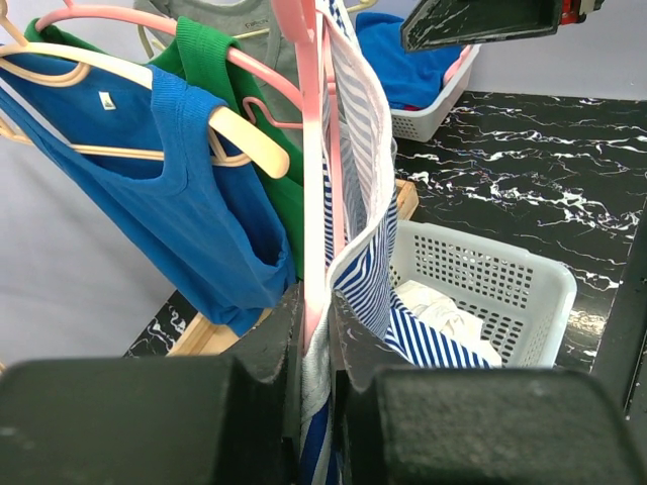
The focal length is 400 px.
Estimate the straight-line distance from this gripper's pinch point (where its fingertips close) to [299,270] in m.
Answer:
0.382

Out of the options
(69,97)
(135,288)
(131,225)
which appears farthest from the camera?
(135,288)

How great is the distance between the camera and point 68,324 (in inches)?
25.89

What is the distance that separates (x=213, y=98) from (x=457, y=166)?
0.558m

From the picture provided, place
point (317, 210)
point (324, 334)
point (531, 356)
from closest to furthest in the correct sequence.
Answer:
point (324, 334)
point (317, 210)
point (531, 356)

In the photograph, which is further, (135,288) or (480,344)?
(135,288)

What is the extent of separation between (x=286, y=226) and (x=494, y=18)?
30.4 cm

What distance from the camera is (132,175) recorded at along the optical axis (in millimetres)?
410

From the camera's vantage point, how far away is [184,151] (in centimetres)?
31.9

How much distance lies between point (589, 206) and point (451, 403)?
69.7cm

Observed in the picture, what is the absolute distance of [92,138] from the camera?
388 millimetres

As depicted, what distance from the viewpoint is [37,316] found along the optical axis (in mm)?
615

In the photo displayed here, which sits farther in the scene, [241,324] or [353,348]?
[241,324]

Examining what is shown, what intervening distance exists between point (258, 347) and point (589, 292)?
0.584 metres

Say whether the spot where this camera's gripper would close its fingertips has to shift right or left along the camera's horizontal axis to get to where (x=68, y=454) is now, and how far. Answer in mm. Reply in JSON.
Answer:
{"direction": "left", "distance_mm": 17}

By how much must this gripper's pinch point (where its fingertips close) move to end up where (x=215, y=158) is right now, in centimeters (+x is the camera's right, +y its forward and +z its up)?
(-9.2, 19.1, 9.6)

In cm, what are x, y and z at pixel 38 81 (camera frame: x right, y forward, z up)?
(-24.6, 33.5, 14.2)

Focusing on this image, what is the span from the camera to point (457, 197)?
69.9cm

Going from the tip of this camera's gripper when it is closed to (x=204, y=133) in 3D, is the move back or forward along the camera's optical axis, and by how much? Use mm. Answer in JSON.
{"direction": "forward", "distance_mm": 151}

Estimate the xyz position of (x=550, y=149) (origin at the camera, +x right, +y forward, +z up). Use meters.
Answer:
(0.398, 0.689, 0.172)

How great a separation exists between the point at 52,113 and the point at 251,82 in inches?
7.96

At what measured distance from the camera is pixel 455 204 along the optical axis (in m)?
0.692

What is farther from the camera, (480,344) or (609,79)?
(609,79)

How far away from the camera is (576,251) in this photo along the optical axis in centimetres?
57.0

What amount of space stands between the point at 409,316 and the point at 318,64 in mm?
379

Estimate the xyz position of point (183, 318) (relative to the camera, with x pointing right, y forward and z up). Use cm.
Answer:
(-27.4, 76.0, -14.0)

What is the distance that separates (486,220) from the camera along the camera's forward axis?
651mm
